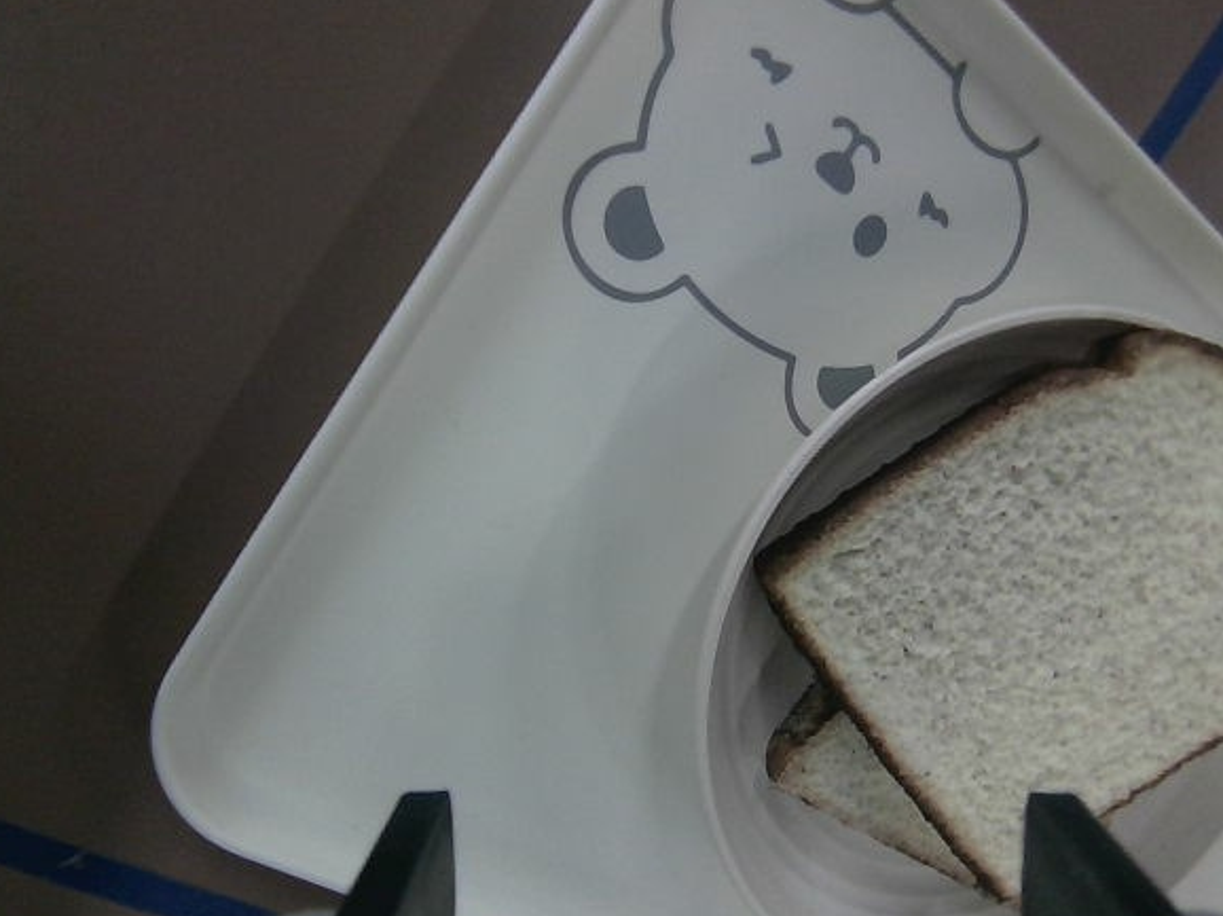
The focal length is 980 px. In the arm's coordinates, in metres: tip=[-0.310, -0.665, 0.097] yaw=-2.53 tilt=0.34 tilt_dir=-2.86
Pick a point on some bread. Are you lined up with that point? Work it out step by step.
Bread: pixel (1069, 593)
Going straight down, the gripper lands at: (581, 615)
Offset right in the picture ≈ 0.115 m
Offset up in the picture ≈ 0.007 m
Picture right, in the arm's axes = (cos(yaw), sin(yaw)) = (cos(-2.53), sin(-2.53)) = (-0.819, -0.574)
Picture up, in the arm's axes = (-sin(yaw), cos(yaw)) = (0.574, -0.819)
Move = offset right × picture right + offset up × picture up = 0.115 × (-0.819, -0.574) + 0.007 × (0.574, -0.819) = (-0.090, -0.072) m
New position = tip + move = (-0.310, -0.665) + (-0.090, -0.072) = (-0.400, -0.737) m
Distance to move = √((-0.090)² + (-0.072)²) = 0.115 m
Lined up (within 0.02 m)? 0.115 ≥ 0.02, so no
